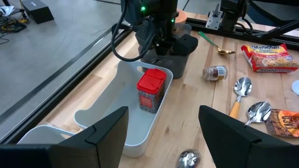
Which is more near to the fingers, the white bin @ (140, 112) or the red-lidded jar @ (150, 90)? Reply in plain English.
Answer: The red-lidded jar.
